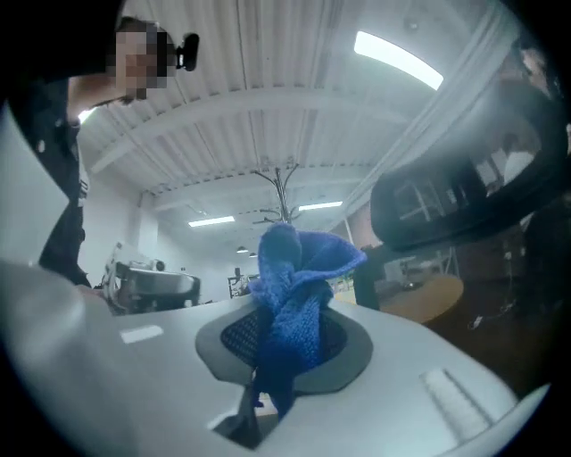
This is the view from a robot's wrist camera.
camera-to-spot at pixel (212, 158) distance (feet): 6.5
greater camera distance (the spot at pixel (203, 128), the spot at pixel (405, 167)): spot at pixel (203, 128)
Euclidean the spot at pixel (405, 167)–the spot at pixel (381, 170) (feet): 10.2
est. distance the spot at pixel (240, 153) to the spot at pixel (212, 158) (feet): 1.6
